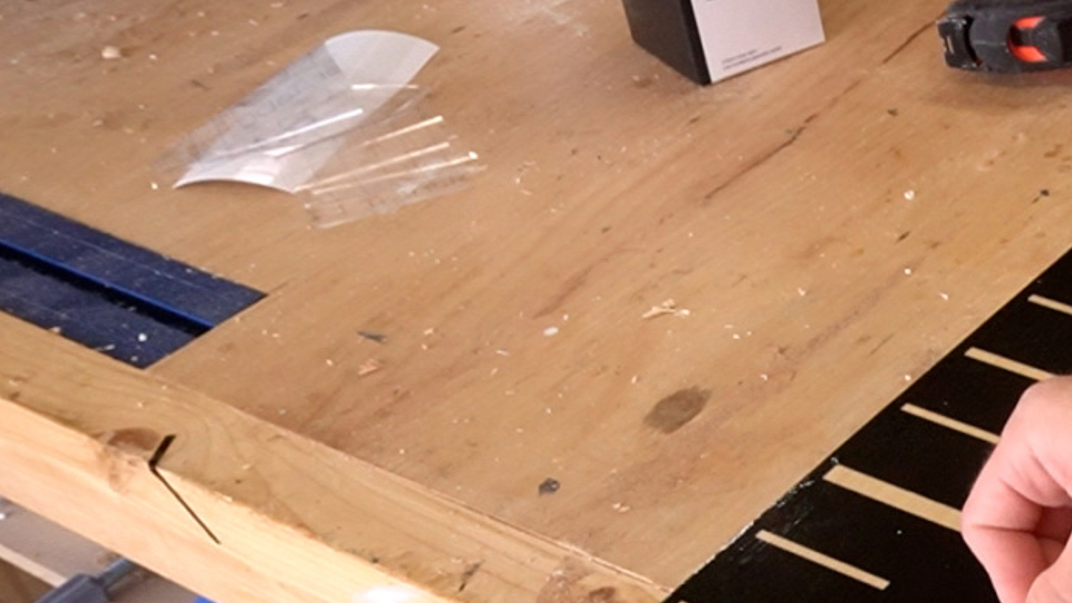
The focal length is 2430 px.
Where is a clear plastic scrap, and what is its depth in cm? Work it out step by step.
Pixel: (334, 133)
Edges: (167, 156), (446, 122)
Apparent span = sqrt((446 - 167)^2 + (156 - 122)^2) = 281 px
Real span ≈ 14.4 cm
Distance = focal length * real span / apparent span = 2430 * 14.4 / 281 = 124.5 cm
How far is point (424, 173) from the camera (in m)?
1.216
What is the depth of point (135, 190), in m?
1.231
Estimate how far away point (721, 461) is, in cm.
101.2
